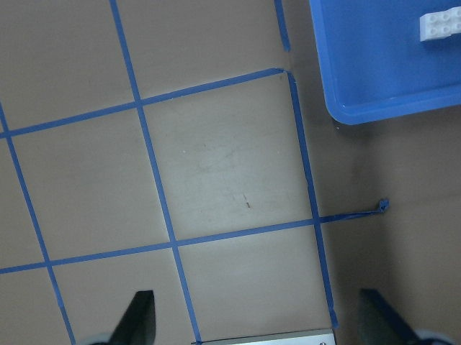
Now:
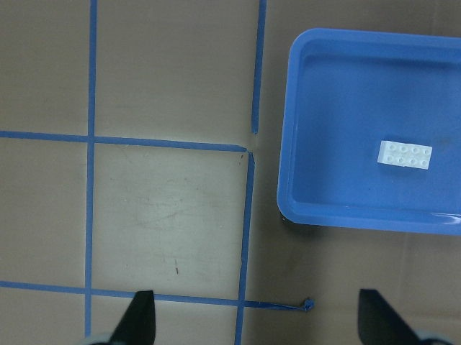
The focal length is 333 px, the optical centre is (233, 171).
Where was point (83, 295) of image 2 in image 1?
[170, 249]
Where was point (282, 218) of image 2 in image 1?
[336, 127]
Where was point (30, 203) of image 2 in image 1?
[103, 178]
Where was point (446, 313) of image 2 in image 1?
out of view
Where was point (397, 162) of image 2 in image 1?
[442, 32]
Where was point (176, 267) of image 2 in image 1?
[246, 201]
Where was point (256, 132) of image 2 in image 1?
[288, 49]
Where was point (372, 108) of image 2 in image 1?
out of view
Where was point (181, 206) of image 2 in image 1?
[236, 143]
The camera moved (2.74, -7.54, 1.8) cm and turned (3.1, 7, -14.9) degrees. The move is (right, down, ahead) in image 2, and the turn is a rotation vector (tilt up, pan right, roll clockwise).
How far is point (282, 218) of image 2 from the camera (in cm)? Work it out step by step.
Match in image 1: (336, 127)
Lens distortion: small
Without the rotation = (336, 127) rotated by (-3.1, -7, 14.9) degrees = (298, 168)
Shift in y = 168 − 218 = -50 px
Pixels from centre = 168 − 171 = -3 px
Depth = (focal length × move down − pixels from centre × move ahead) / shift = (333 × (-7.54) − (-3) × 1.8) / (-50) = (-2510.82 − (-5.4)) / (-50) = -2505.42 / (-50) = 50.1 cm
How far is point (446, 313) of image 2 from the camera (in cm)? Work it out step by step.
Match in image 1: out of view, so can't triangulate
Depth by eye ≈ 50.6 cm
